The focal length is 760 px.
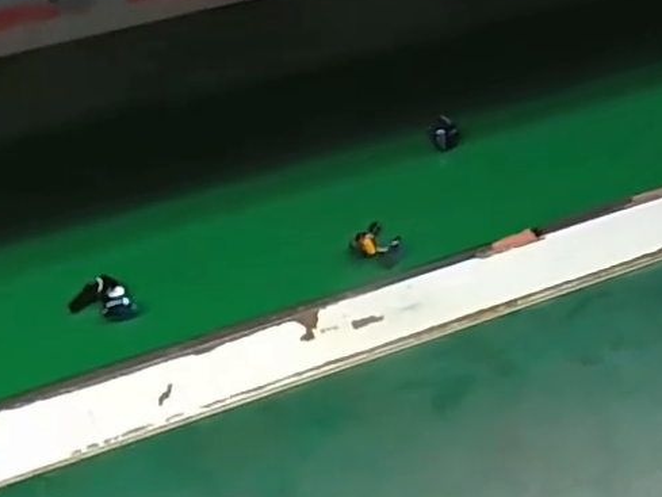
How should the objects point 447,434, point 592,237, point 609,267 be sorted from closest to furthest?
1. point 447,434
2. point 609,267
3. point 592,237

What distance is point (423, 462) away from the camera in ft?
1.235

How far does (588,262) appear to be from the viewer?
451 millimetres

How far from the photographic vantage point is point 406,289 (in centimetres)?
44.1

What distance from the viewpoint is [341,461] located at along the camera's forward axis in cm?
38.4

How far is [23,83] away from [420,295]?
108.2cm

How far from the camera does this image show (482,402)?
38.8 centimetres

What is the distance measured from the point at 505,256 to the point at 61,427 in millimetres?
265

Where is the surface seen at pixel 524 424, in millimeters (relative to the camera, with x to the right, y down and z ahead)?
(98, 89, 380)

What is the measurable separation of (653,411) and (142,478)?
264mm

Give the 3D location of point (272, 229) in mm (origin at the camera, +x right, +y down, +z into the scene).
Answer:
(-39, -13, 514)

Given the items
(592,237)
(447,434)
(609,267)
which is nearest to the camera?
(447,434)

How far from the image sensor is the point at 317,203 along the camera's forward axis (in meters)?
0.521

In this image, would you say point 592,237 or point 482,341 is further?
point 592,237

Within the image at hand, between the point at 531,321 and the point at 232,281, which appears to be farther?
the point at 232,281

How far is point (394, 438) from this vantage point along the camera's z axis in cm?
38.6

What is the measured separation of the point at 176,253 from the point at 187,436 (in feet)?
0.507

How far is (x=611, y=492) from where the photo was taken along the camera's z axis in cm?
36.0

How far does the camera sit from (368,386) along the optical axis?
0.401 m

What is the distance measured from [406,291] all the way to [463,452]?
0.338ft

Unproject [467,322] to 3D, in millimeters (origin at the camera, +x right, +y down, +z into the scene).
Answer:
(77, 42, 423)

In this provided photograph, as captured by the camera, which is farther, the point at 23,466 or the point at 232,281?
the point at 232,281

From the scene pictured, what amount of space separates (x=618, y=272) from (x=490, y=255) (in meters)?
0.074
